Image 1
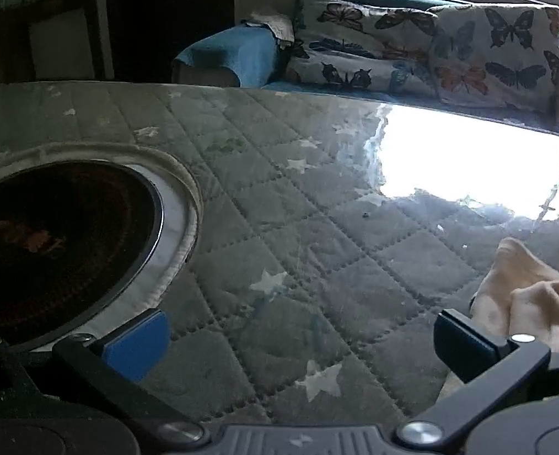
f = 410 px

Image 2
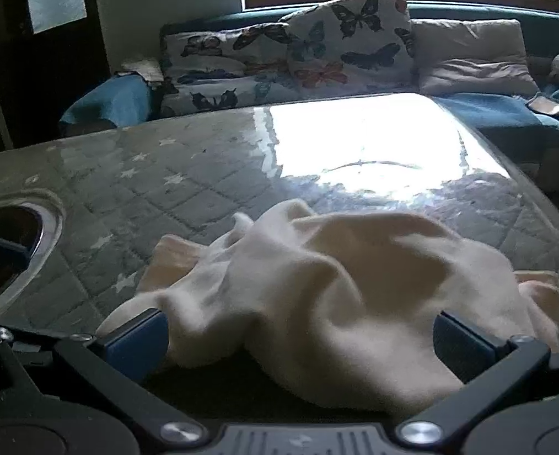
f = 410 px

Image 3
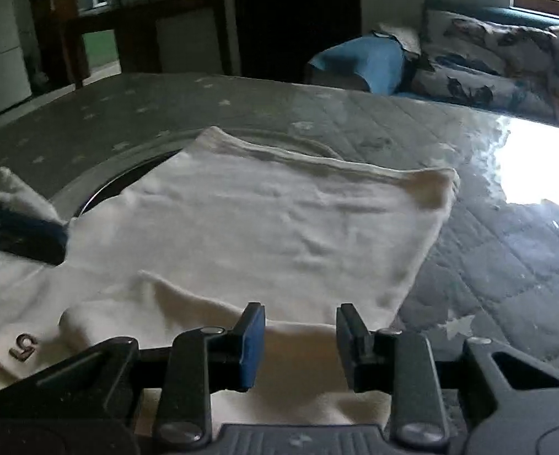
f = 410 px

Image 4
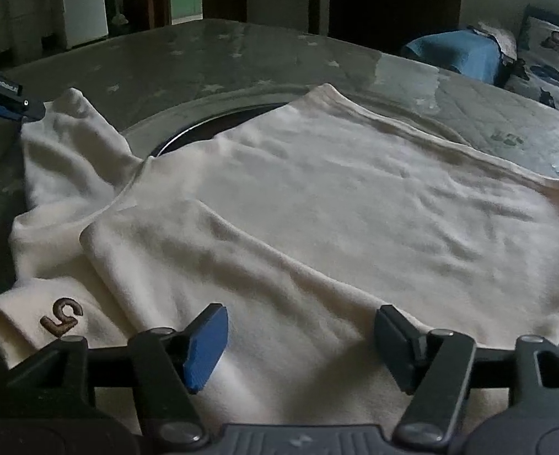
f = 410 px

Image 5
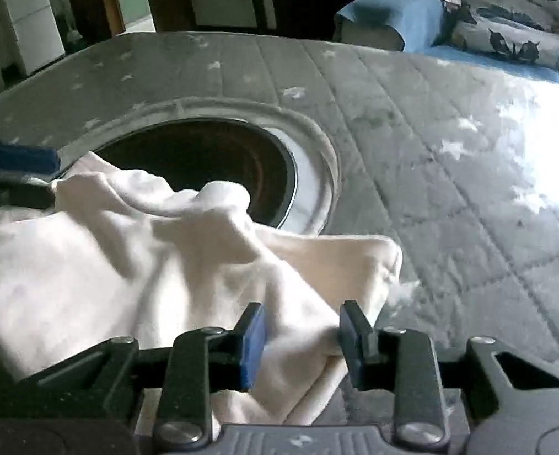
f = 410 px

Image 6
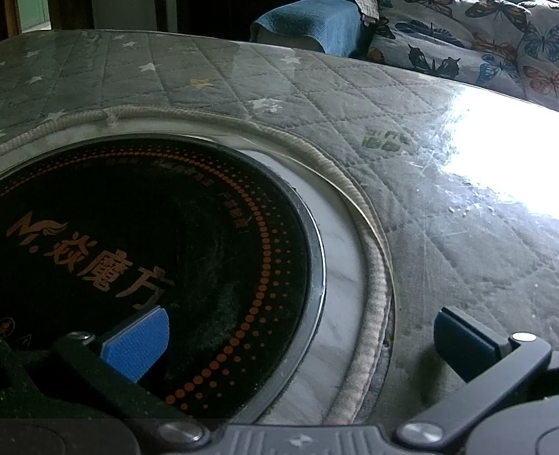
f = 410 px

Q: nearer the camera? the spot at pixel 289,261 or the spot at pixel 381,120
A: the spot at pixel 289,261
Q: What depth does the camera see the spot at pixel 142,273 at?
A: roughly 7.3 inches
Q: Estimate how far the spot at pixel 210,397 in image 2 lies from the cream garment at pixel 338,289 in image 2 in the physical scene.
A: roughly 3.7 inches
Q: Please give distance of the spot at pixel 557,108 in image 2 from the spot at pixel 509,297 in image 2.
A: roughly 64.2 inches
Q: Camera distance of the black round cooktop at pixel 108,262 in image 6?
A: roughly 7.4 inches
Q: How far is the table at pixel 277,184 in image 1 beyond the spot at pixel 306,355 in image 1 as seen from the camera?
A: roughly 5.1 inches
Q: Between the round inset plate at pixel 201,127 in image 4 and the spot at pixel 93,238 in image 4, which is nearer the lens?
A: the spot at pixel 93,238 in image 4
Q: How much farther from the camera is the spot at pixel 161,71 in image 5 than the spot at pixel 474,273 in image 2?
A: 12.8 inches
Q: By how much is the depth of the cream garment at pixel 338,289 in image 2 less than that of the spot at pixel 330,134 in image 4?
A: 5.7 inches
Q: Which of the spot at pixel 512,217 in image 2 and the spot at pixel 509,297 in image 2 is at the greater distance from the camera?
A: the spot at pixel 512,217 in image 2
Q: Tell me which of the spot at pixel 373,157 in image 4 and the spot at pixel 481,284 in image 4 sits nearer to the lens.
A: the spot at pixel 481,284 in image 4
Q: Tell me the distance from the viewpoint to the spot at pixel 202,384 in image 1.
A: roughly 7.2 inches
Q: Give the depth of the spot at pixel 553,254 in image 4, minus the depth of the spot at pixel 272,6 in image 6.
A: -75.6 inches
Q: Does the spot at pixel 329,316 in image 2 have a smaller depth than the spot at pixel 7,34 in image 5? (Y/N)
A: Y
